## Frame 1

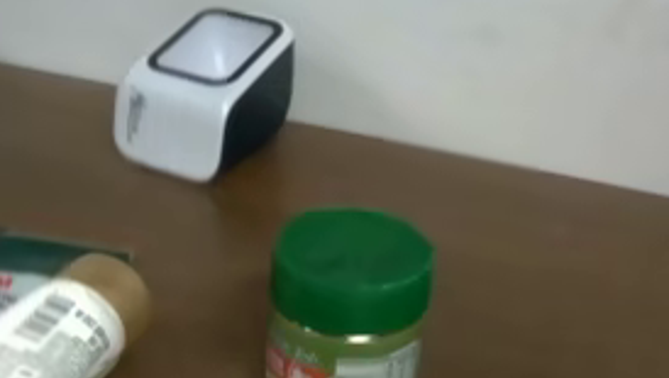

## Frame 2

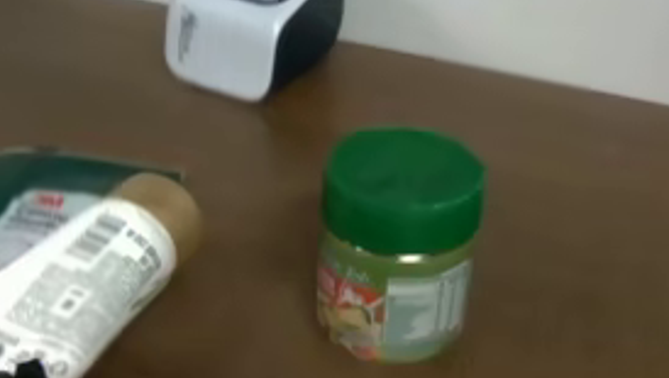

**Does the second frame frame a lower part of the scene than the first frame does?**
yes

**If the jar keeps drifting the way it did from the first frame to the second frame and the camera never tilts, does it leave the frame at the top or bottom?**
top

